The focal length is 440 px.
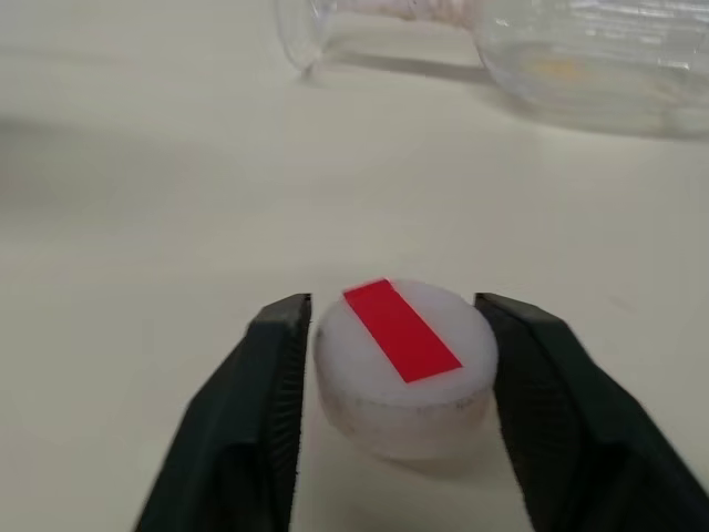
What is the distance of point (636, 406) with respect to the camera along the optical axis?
2.48 inches

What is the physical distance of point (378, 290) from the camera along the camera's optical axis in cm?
9.4

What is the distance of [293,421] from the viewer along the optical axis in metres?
0.074

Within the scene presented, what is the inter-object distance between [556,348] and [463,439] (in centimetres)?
2.7

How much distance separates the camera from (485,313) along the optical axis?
0.092m

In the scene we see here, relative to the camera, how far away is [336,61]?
0.253 metres

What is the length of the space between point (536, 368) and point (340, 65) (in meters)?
0.225

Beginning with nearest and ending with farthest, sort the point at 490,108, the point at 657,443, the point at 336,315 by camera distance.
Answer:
1. the point at 657,443
2. the point at 336,315
3. the point at 490,108

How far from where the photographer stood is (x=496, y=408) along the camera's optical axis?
0.280ft

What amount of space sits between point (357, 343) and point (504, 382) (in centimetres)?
2.9

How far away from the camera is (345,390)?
0.079m

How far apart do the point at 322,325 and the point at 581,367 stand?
4.8 cm

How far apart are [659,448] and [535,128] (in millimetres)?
185

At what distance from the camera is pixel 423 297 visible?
3.63 inches

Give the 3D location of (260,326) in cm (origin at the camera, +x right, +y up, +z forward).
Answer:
(-1.5, -1.0, 7.6)

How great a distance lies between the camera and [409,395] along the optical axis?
0.249 feet

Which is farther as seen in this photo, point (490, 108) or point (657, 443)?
point (490, 108)

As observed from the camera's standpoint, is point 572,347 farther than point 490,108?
No

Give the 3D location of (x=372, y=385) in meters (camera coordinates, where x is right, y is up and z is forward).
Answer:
(0.004, -0.021, 0.078)

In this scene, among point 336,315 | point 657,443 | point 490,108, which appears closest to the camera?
point 657,443

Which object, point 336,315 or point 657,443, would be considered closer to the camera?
point 657,443

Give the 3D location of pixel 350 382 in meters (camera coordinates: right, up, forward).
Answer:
(0.000, -0.021, 0.079)

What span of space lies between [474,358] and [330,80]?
202mm
